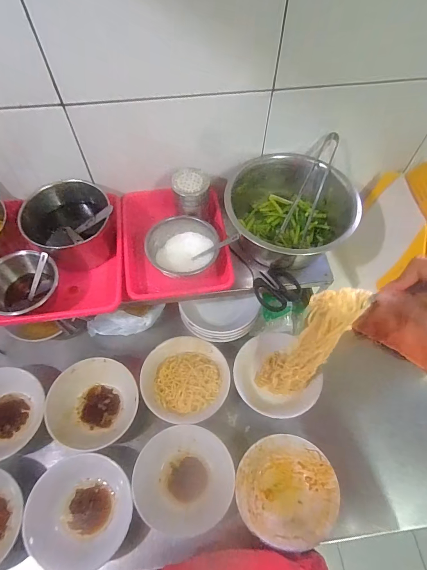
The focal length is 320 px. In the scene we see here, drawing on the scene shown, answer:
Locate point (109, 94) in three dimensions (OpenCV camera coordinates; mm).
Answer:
(-137, -245, 453)

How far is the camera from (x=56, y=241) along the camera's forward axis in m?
0.568

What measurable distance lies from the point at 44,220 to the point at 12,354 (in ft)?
0.937

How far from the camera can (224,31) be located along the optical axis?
454 millimetres

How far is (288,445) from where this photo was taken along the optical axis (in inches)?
20.06

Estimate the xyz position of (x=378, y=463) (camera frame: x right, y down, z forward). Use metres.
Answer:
(0.299, 0.326, 0.547)

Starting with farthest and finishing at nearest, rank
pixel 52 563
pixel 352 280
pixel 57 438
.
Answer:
pixel 352 280
pixel 57 438
pixel 52 563

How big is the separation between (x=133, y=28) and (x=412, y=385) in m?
0.707

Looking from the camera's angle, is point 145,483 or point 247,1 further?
point 145,483

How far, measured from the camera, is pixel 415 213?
57.0 centimetres

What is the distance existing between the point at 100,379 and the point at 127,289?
204mm

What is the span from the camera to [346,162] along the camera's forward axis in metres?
0.628

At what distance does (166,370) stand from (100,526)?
261 millimetres

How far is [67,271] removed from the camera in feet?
1.755

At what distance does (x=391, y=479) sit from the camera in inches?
20.83

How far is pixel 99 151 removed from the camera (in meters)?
0.539

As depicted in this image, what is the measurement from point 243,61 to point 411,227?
0.379 metres

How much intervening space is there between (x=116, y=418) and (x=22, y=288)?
0.891 feet

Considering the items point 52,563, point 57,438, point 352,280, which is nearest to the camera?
point 52,563

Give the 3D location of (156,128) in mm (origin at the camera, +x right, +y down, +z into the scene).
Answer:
(-91, -242, 539)

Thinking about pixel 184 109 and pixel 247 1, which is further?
pixel 184 109

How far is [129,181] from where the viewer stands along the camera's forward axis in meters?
0.584
